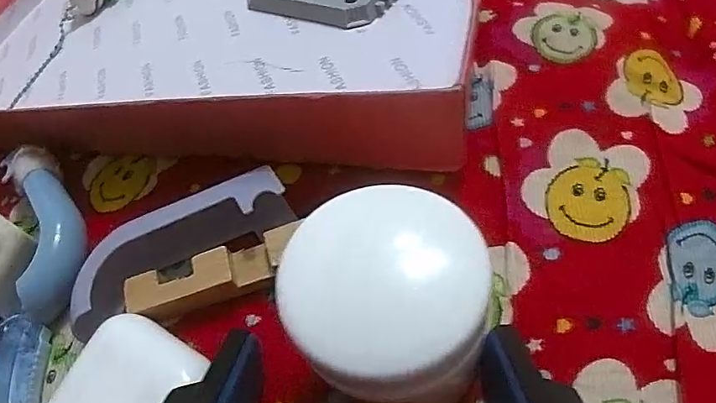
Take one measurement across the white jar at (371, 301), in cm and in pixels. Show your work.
Physical size ~ 3.8 cm
Edges: (275, 291), (487, 313)
Size in pixels = sqrt((487 - 275)**2 + (313 - 291)**2) = 213 px
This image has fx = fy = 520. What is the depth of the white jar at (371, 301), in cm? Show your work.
Distance = focal length * physical size / size in pixels = 520 * 3.8 / 213 = 9.3 cm
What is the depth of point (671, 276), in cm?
12.3
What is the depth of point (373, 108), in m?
0.130
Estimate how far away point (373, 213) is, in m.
0.096
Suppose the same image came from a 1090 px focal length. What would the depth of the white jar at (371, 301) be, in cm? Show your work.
Distance = focal length * physical size / size in pixels = 1090 * 3.8 / 213 = 19.4 cm
